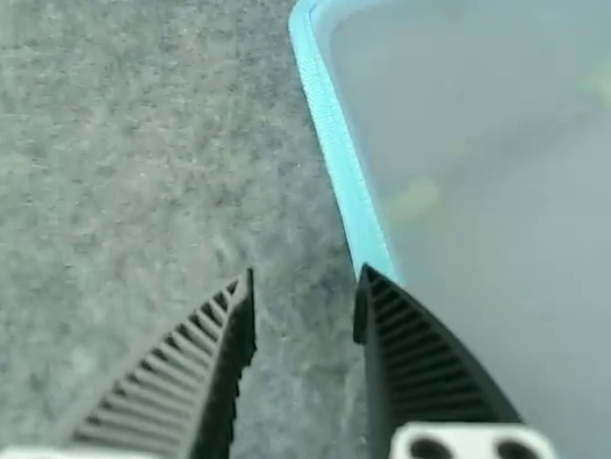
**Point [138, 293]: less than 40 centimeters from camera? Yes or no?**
Yes.

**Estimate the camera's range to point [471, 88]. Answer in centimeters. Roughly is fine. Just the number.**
18

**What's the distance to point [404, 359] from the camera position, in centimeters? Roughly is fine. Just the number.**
9

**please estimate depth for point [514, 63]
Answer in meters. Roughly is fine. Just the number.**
0.18

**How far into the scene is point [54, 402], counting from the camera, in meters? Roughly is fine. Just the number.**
0.18

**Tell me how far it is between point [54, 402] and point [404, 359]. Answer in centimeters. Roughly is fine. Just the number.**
14

